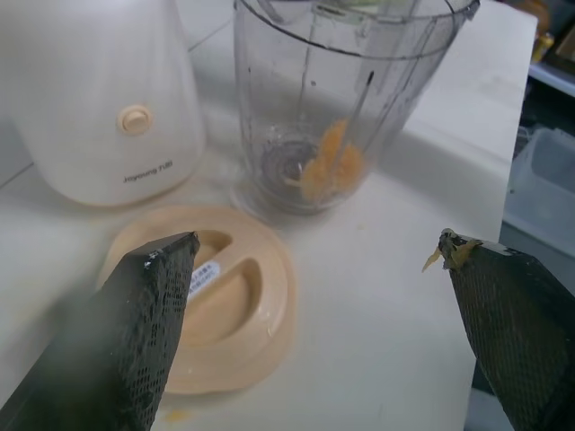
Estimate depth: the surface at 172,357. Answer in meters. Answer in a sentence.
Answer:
The image puts the surface at 172,357 at a depth of 0.080 m.
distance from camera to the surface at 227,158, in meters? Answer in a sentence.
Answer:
In camera coordinates, the surface at 227,158 has a depth of 0.326 m.
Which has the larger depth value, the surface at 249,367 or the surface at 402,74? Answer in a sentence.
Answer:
Seen from the camera, of the surface at 249,367 and the surface at 402,74 the further one is the surface at 249,367.
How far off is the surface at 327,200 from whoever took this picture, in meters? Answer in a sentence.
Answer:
The surface at 327,200 has a depth from the camera of 0.269 m.
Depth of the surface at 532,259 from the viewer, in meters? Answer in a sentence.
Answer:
Measured from the camera, the surface at 532,259 is 0.072 m away.
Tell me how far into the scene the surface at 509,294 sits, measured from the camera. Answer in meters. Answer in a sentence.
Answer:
The camera is separated from the surface at 509,294 by 0.070 m.
